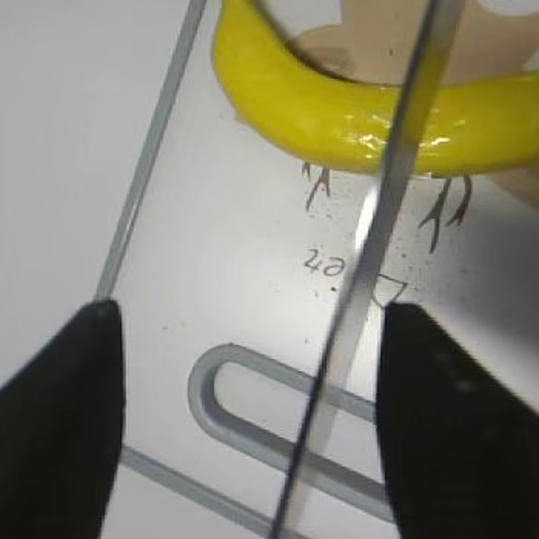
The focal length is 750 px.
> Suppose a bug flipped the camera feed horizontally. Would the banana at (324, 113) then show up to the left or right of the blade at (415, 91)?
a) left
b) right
b
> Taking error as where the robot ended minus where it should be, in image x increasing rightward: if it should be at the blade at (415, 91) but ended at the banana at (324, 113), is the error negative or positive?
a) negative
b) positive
a
